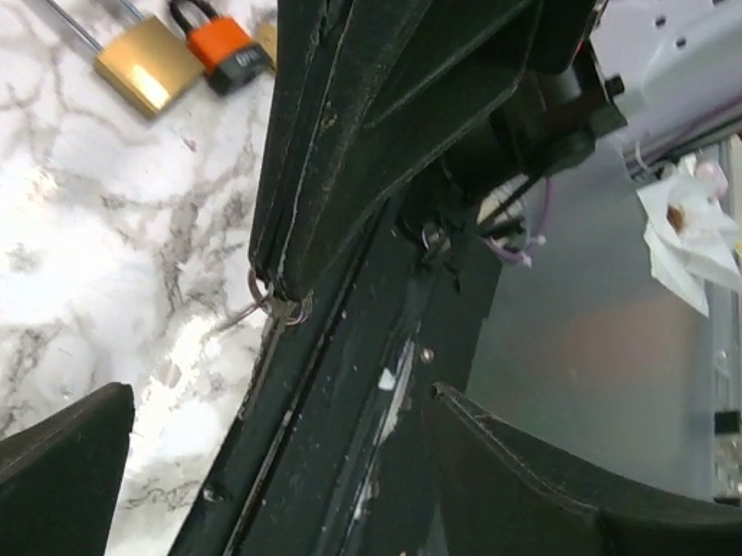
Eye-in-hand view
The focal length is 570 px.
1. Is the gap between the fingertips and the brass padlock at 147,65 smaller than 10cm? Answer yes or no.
no
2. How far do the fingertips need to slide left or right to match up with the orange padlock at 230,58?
left: 3.8cm
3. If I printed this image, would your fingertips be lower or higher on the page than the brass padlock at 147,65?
lower
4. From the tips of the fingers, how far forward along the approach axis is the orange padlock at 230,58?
28.3cm
